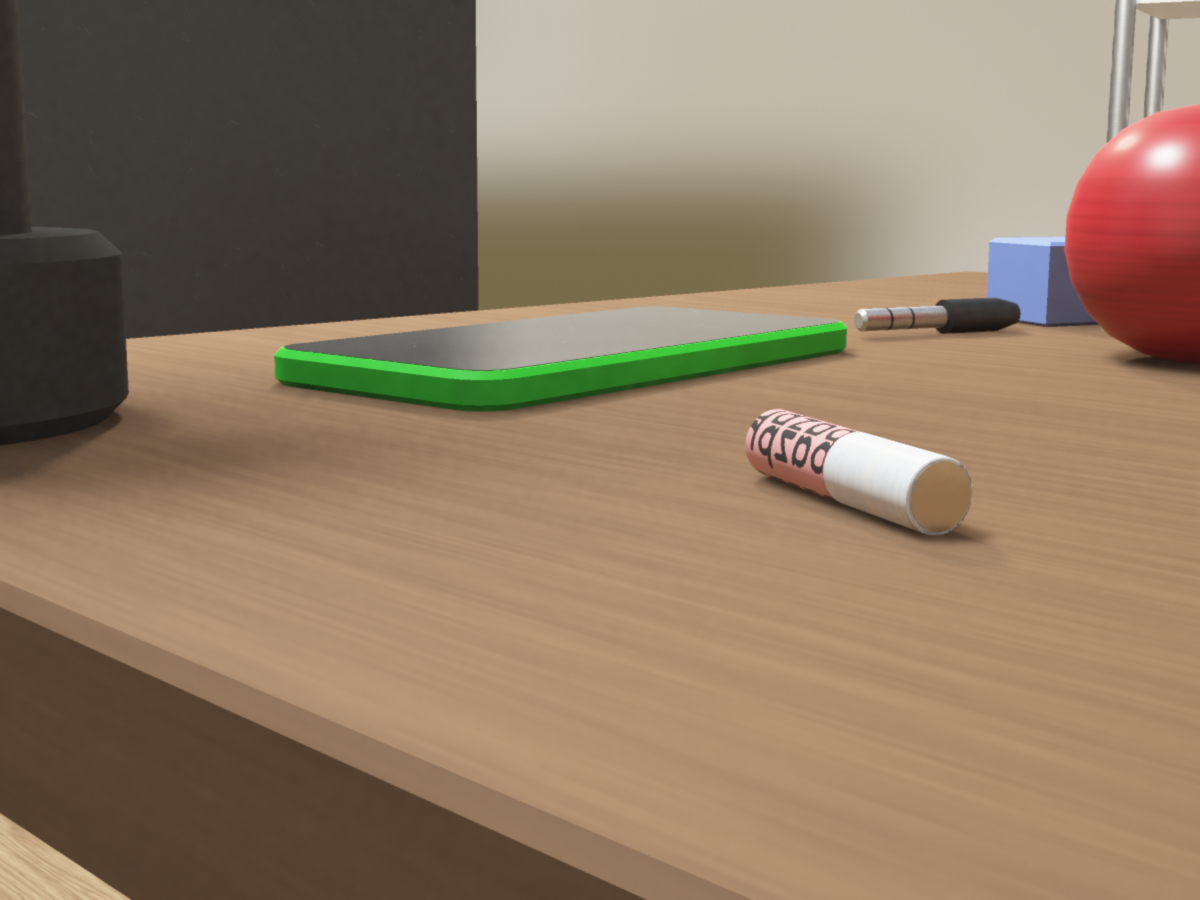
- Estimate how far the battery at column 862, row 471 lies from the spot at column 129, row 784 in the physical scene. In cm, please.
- 10.3 centimeters
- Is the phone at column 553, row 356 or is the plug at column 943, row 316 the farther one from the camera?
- The plug
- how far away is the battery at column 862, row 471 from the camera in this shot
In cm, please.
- 20.9 centimeters
